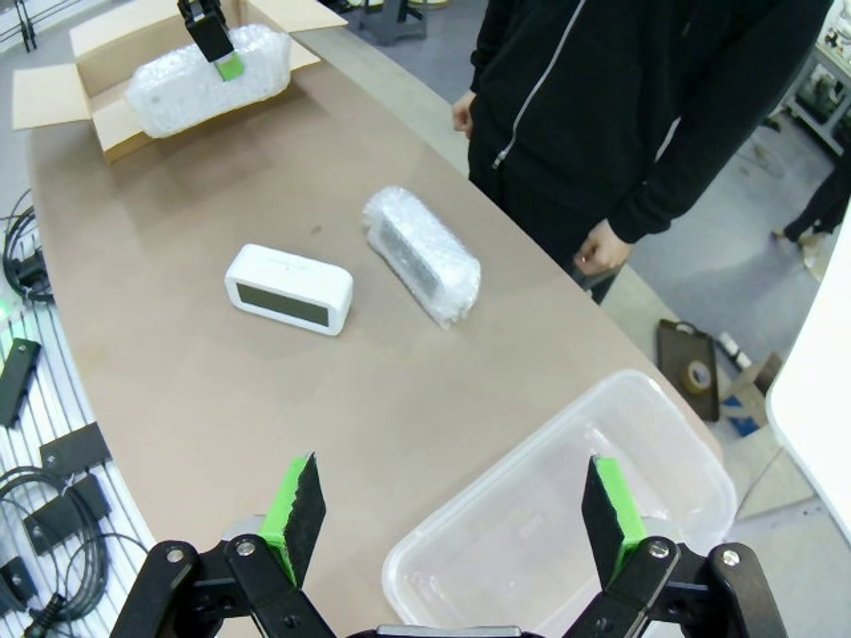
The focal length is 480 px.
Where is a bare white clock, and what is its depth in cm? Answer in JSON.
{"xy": [289, 289], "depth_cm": 48.8}
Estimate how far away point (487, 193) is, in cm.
84.9
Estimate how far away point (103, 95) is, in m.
0.716
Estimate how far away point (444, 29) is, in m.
2.626
